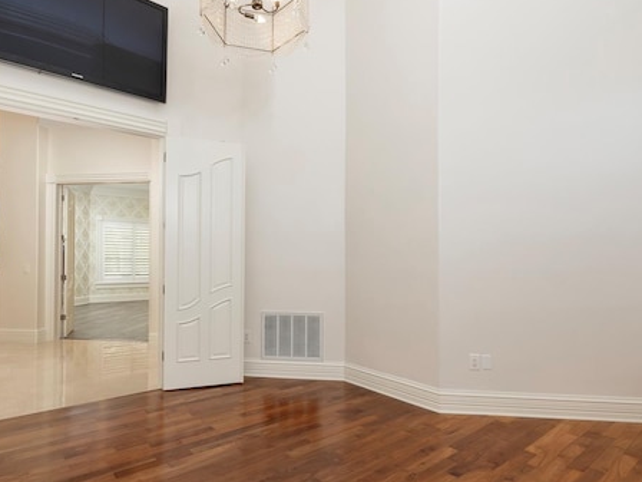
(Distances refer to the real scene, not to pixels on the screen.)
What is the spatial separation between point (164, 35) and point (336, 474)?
13.1 ft

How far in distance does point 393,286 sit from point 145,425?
236 centimetres

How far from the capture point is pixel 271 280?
4.51 meters

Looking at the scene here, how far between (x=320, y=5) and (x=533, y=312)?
143 inches

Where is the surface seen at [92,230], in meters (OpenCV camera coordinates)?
(-6.00, -0.27, 10.87)

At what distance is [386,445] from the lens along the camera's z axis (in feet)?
9.26

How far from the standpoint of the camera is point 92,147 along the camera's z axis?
6183 millimetres

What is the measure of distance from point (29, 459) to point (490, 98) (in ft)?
13.7

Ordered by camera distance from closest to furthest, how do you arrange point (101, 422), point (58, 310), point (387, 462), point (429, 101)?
point (387, 462), point (101, 422), point (429, 101), point (58, 310)

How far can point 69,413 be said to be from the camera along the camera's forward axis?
10.6 ft

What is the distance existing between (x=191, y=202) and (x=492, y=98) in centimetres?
279

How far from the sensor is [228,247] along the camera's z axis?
13.8 ft

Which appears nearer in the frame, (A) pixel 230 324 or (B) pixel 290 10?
(B) pixel 290 10

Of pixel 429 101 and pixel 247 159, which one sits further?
pixel 247 159

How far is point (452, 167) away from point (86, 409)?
11.8 ft

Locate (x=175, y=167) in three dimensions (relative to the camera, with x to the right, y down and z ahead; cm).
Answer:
(-140, -70, 406)

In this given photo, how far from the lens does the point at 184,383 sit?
3950 mm

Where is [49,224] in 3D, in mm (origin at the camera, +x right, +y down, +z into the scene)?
(-4054, -241, 6150)

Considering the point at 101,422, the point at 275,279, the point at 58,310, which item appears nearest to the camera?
the point at 101,422

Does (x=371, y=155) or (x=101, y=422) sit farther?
(x=371, y=155)

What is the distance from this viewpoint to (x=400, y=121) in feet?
13.0

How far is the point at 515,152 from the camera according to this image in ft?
11.8

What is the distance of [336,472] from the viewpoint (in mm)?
2426
